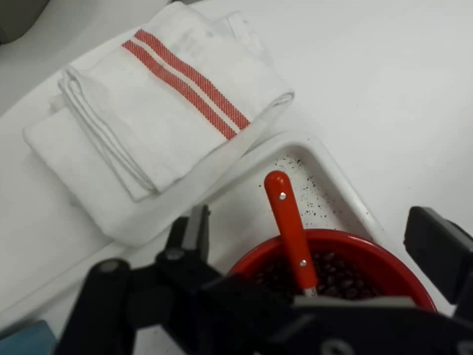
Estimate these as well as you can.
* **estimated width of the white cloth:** 204 mm
